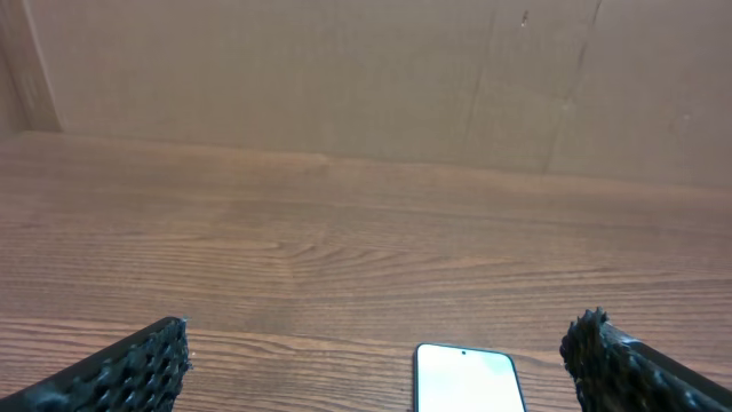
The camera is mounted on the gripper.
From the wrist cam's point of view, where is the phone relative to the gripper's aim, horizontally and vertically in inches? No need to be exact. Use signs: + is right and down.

[+3, +6]

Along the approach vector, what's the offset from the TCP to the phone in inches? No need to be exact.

5

